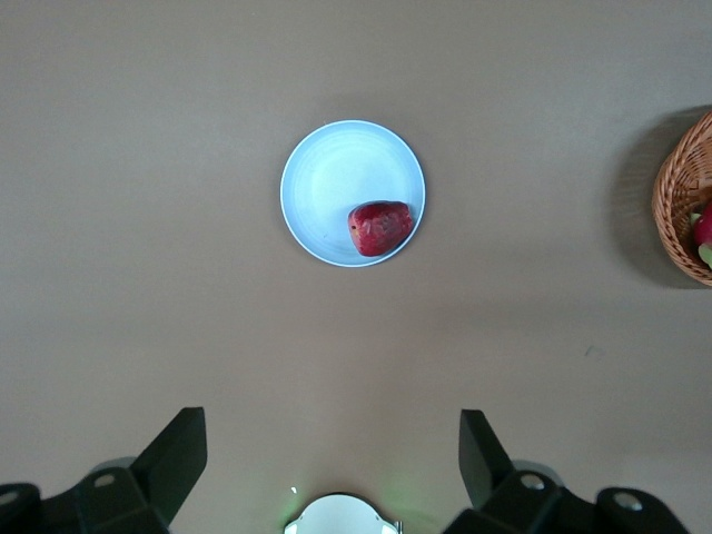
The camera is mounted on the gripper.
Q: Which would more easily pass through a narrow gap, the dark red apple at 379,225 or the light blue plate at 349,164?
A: the dark red apple
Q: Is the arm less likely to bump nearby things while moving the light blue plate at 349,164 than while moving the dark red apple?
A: no
